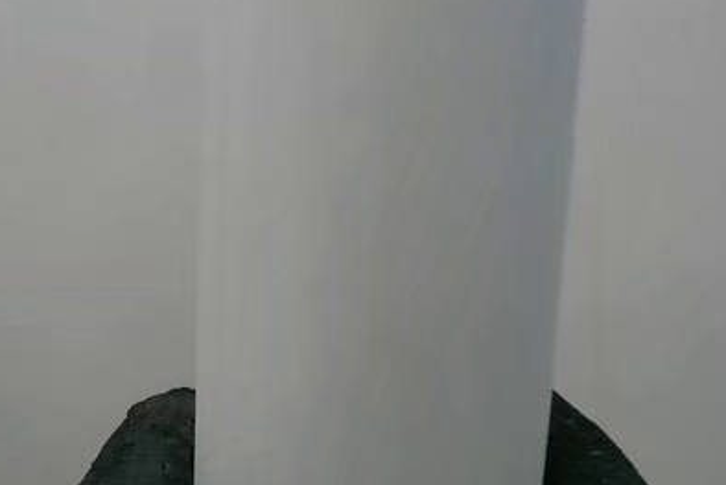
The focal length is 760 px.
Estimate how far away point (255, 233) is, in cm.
6.1
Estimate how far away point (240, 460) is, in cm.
6.3
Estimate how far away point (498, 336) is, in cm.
6.0
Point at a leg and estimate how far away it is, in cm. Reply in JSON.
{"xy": [374, 364], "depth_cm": 5.8}
